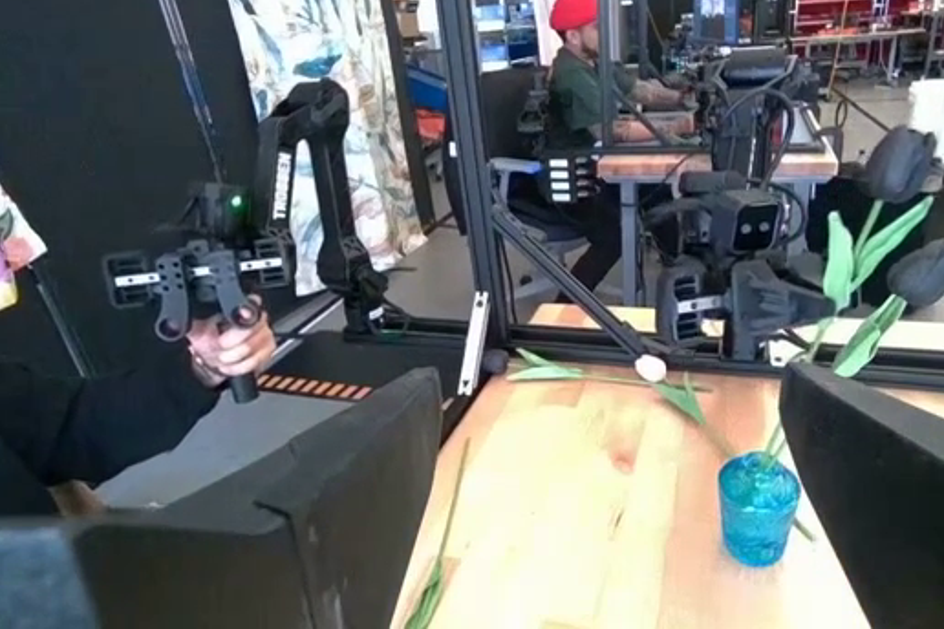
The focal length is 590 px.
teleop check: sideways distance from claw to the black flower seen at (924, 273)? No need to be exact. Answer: 230 millimeters to the right
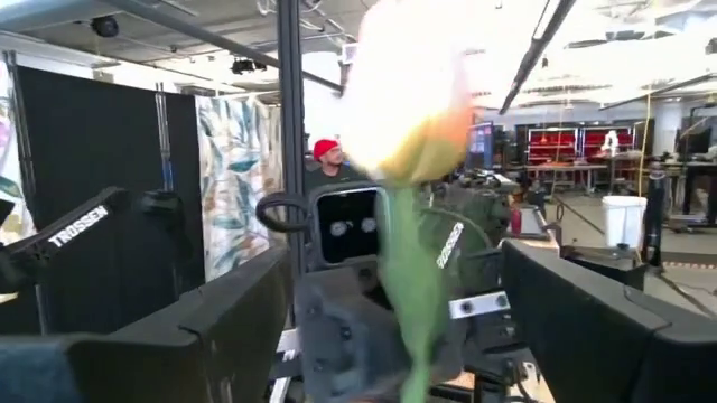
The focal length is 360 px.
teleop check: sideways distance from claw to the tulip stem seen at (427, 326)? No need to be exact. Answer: 18 millimeters to the right
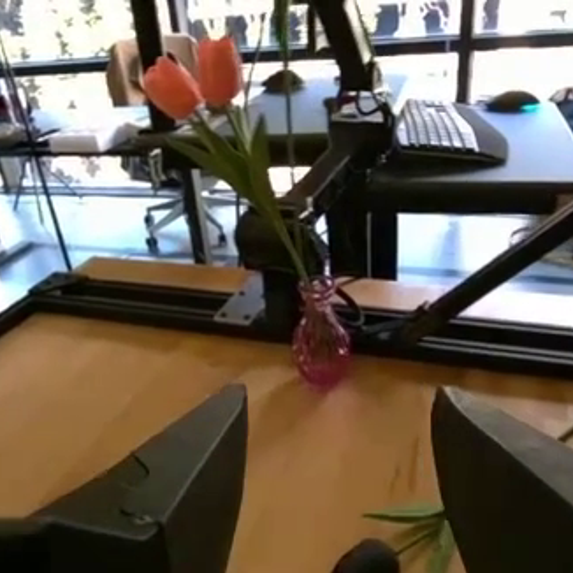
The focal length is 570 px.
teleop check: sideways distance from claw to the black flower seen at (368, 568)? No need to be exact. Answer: 47 millimeters to the right
